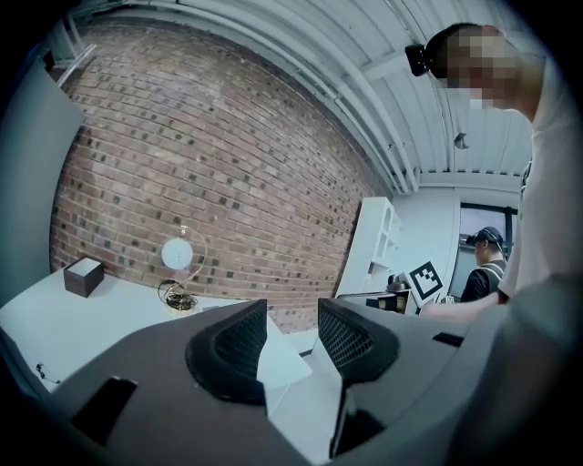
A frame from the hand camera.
**Of the surface at (350, 131) and the surface at (398, 255), which has the smaller depth?
[a] the surface at (350, 131) [b] the surface at (398, 255)**
a

**I'm trying to tell which is farther from the camera, the surface at (347, 248) or the surface at (311, 206).
[a] the surface at (347, 248) [b] the surface at (311, 206)**
a

**What's the camera's distance to the surface at (244, 217)?
[a] 16 in [b] 31 in**
b

**is the camera less than 52 in away from the surface at (228, 267)
[a] Yes [b] No**
a

**What depth does the camera see the surface at (268, 151) at?
[a] 49 in [b] 76 in [c] 32 in**
c

